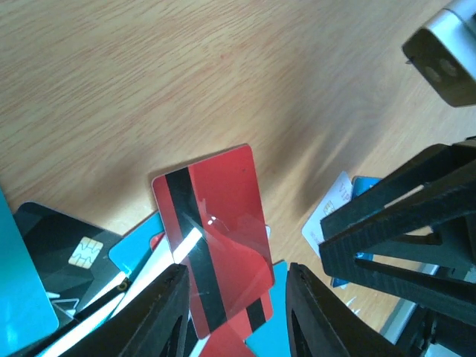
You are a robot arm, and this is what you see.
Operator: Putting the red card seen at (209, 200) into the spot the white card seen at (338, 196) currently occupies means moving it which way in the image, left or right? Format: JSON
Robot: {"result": "right"}
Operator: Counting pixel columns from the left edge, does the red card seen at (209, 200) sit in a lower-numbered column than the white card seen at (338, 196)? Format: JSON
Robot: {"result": "yes"}
